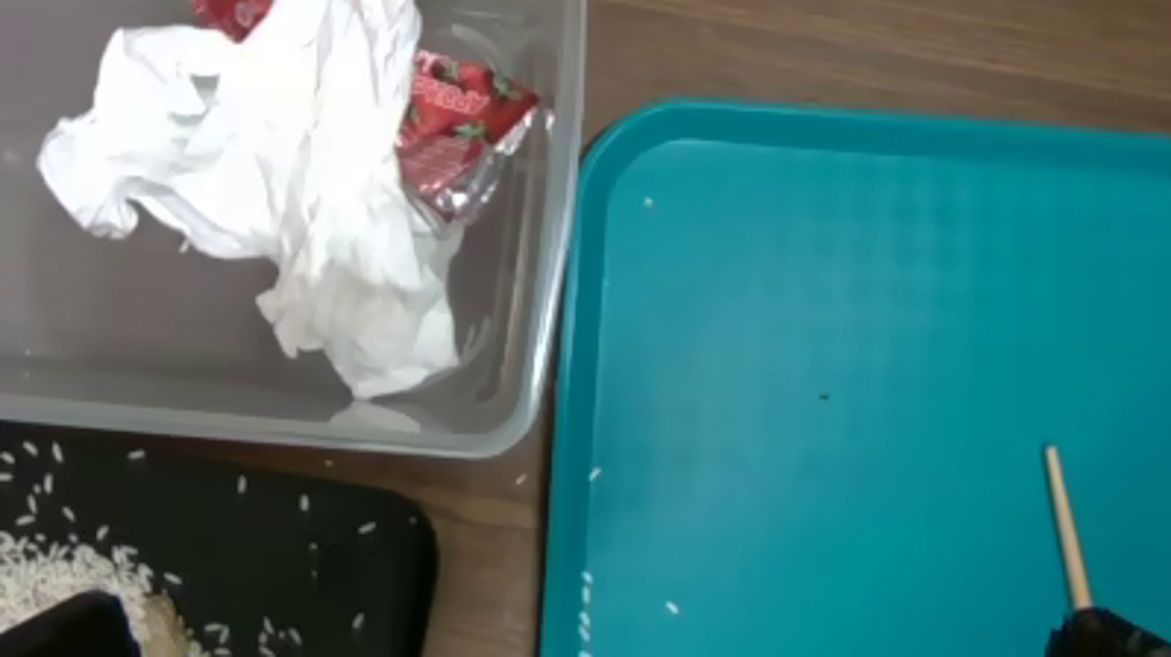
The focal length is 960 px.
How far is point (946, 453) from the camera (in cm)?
39.9
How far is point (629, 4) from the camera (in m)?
0.405
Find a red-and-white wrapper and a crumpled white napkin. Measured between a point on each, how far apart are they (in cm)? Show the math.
Red-and-white wrapper: pixel (453, 104), depth ≈ 36.4 cm
Crumpled white napkin: pixel (289, 162), depth ≈ 34.4 cm
Gap across the image ≈ 6.2 cm
Depth gap = 36.4 - 34.4 = 2.0 cm
Straight-line distance = √(gap across the image² + depth gap²) = √(6.2² + 2.0²) = 6.5 cm
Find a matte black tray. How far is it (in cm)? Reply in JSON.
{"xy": [330, 632], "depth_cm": 37.4}
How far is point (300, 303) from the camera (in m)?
0.350
